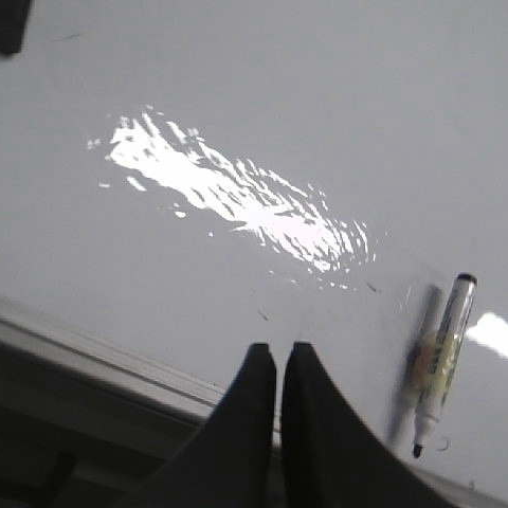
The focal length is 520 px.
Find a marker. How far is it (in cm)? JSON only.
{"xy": [441, 367], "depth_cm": 34.6}
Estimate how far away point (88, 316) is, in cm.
26.1
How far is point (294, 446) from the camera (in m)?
0.09
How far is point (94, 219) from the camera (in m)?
0.27
